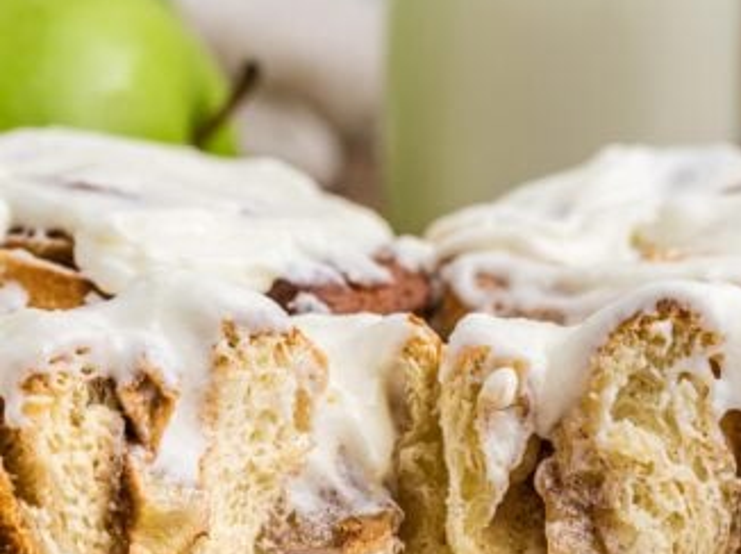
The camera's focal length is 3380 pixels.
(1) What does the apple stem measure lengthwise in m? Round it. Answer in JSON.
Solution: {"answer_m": 0.02}
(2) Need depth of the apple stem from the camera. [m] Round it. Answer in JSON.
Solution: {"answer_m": 0.62}
